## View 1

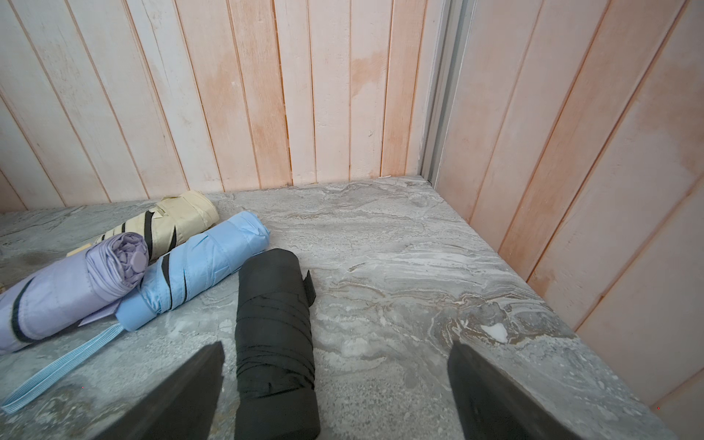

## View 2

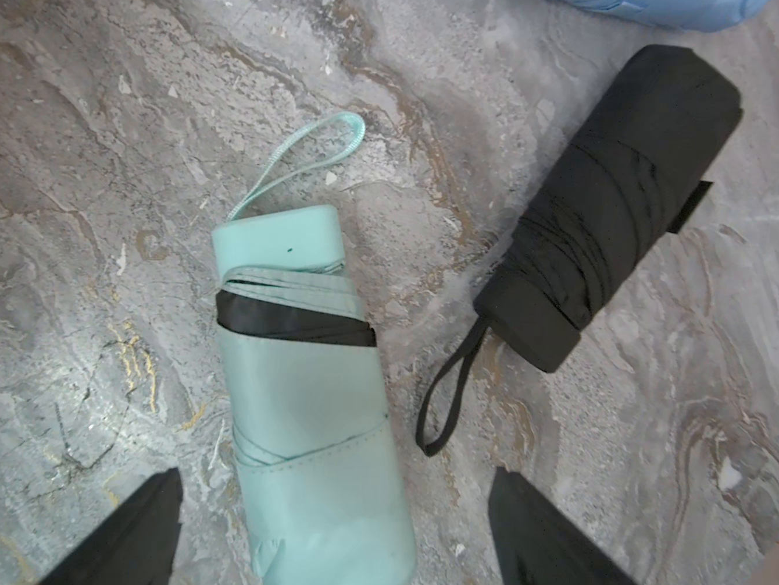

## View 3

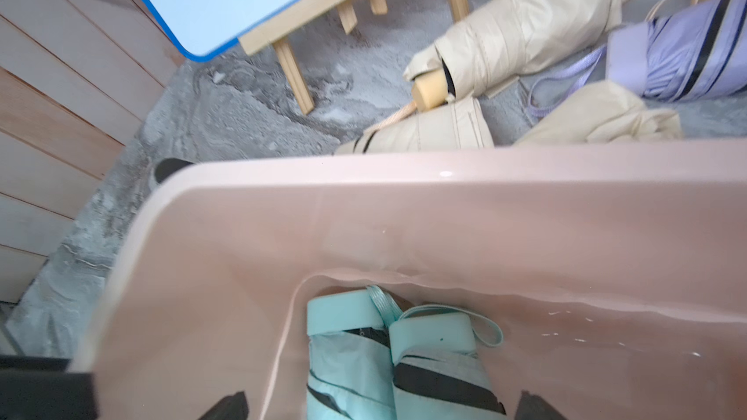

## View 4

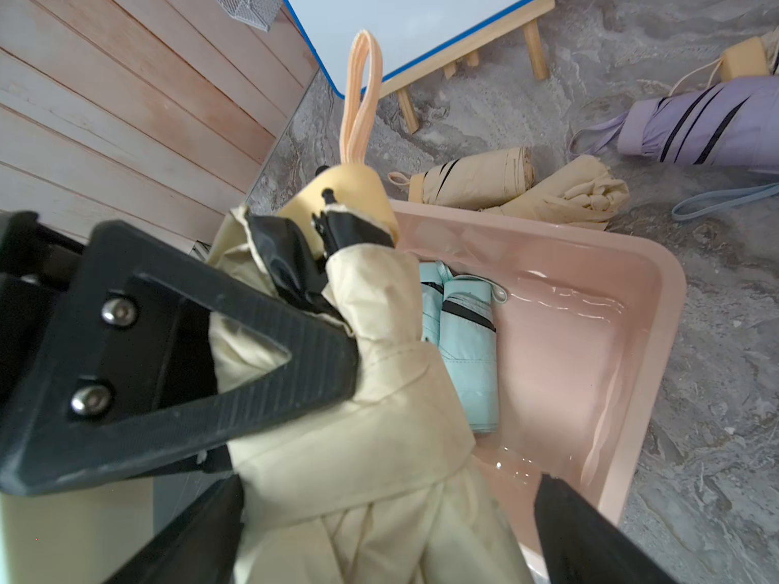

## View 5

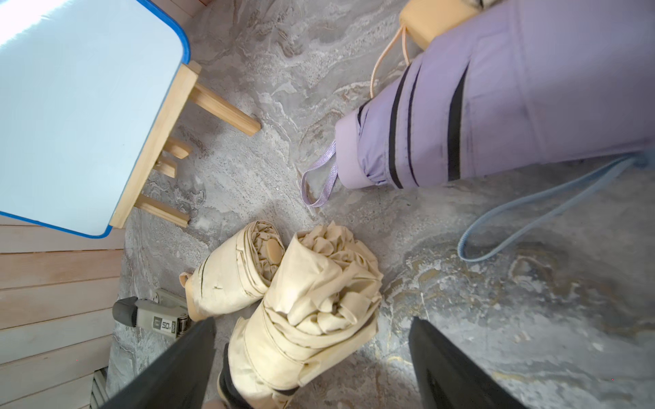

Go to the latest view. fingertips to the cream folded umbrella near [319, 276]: 3.7 centimeters.
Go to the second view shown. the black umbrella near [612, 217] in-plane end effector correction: 12.8 centimeters to the right / 2.7 centimeters up.
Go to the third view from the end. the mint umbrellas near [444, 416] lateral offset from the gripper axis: 3.0 centimeters to the right.
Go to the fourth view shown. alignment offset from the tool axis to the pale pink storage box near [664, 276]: 17.5 centimeters to the right / 0.3 centimeters up.
